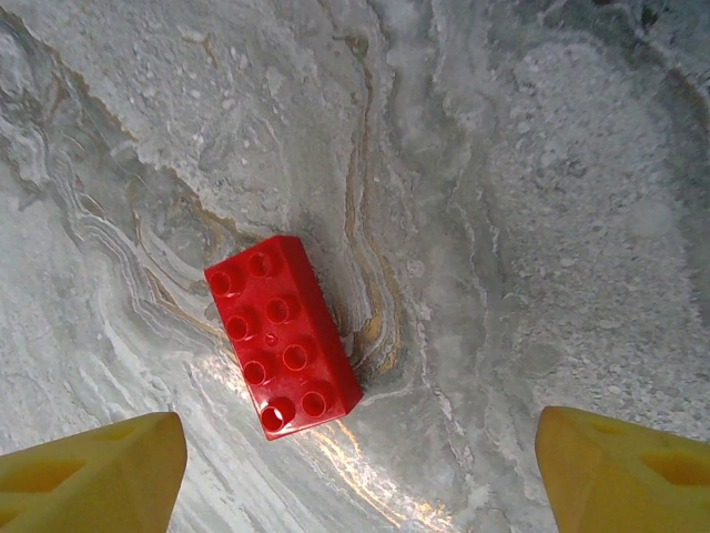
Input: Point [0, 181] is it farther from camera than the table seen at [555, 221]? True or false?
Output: true
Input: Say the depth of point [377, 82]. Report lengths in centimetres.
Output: 15.3 cm
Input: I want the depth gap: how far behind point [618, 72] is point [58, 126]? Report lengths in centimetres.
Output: 6.1 cm
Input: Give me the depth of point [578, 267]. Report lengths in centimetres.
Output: 13.7 cm
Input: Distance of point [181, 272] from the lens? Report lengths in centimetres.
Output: 17.7 cm
